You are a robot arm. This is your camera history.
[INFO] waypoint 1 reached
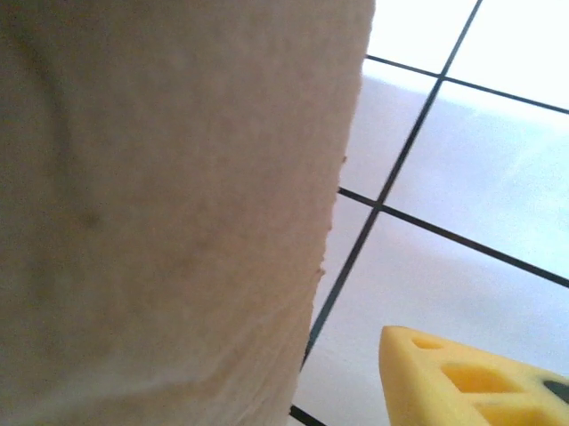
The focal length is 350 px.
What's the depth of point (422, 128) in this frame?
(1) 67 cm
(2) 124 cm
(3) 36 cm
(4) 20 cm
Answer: 4
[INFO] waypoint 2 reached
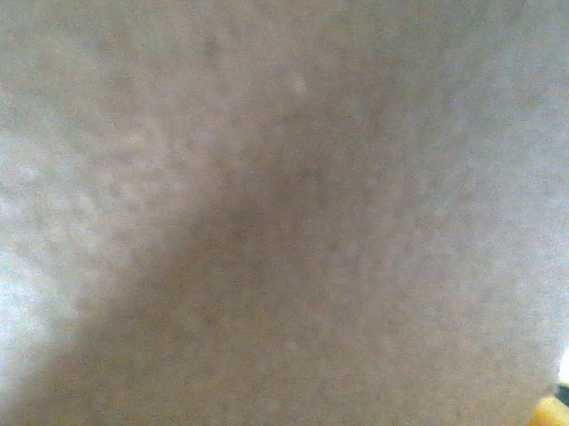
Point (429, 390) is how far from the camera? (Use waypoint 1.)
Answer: 6 cm
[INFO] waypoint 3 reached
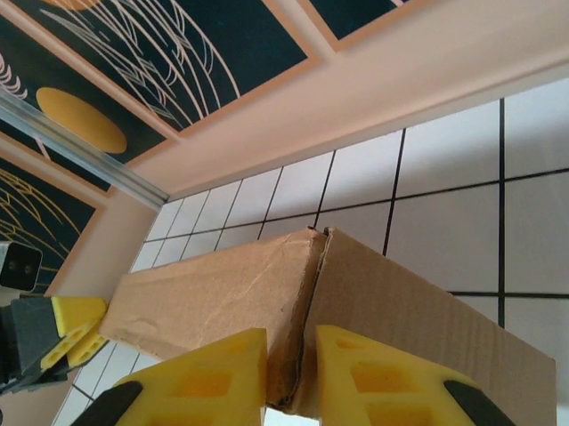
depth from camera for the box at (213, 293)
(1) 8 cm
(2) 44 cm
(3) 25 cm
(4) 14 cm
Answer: 4
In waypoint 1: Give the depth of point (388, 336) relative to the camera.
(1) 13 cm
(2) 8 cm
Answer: 2
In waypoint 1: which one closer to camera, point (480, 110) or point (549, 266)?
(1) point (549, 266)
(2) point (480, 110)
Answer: 1
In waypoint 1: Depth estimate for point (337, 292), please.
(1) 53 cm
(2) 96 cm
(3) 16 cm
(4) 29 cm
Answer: 3
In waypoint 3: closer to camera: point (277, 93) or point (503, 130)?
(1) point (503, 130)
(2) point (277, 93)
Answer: 1
